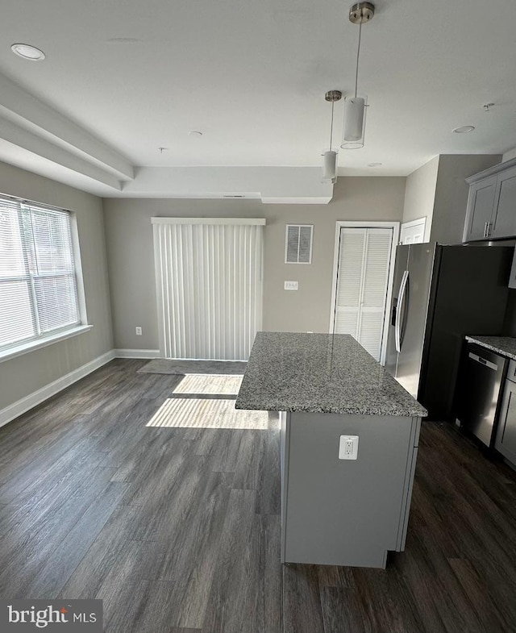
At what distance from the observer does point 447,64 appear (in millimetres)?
1808

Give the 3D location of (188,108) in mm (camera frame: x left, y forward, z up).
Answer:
(557, 2398, 1662)

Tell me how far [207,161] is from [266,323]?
2395mm

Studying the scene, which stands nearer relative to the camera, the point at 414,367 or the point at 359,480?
the point at 359,480

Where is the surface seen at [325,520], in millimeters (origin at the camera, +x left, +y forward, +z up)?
(-346, 1544, -1049)

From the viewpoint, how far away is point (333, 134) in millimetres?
2814

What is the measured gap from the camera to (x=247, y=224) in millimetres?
4402

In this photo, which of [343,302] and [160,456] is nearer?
[160,456]

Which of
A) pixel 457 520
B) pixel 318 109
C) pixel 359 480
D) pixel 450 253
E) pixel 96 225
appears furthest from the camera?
pixel 96 225

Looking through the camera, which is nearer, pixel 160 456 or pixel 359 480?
pixel 359 480

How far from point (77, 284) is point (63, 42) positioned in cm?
302

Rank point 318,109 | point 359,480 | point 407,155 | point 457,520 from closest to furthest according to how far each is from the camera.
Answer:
point 359,480, point 457,520, point 318,109, point 407,155

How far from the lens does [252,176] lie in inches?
154

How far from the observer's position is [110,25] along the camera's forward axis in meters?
1.54

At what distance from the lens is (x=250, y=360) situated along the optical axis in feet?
6.86

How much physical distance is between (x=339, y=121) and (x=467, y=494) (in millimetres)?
3043

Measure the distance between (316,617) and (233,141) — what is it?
3609mm

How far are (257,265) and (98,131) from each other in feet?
8.06

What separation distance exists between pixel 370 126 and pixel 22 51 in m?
2.55

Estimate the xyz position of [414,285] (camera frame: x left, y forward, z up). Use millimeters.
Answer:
(-1615, 3107, 317)

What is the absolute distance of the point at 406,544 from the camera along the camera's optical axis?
174cm

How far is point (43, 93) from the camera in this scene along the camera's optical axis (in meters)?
2.21

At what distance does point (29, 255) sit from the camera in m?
3.29
